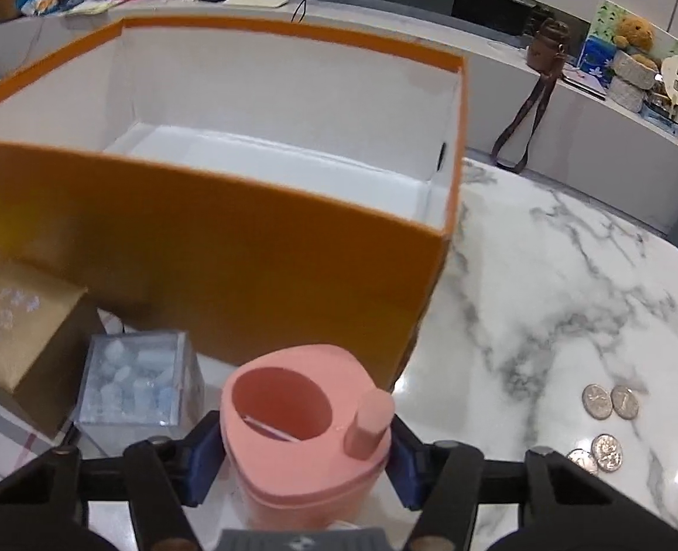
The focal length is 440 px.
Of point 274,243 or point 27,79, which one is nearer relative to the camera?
point 274,243

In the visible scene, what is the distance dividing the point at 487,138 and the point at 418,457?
1.27 metres

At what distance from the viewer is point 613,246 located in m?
0.34

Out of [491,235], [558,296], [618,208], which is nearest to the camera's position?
[558,296]

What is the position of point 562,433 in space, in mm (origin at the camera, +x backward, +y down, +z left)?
(-212, 84, -128)

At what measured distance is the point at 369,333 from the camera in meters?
0.16

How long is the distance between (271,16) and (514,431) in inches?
51.56

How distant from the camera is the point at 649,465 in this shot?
0.656 feet

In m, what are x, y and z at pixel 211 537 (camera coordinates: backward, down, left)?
(-0.157, 0.111, 0.053)

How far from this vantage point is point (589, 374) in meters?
0.24

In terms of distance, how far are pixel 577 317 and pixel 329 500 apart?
242 mm

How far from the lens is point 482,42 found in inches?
45.76

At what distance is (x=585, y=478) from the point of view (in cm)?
7.2

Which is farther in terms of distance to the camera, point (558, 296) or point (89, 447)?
point (558, 296)

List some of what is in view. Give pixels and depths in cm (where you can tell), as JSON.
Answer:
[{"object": "open orange box", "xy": [194, 252], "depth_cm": 15.6}, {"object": "pink lidded cup", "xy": [294, 416], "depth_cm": 13.0}, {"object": "clear box", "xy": [139, 386]}]

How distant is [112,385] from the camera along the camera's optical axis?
155 mm

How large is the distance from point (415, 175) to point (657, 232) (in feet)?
4.15

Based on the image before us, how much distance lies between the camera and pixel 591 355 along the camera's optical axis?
9.96 inches
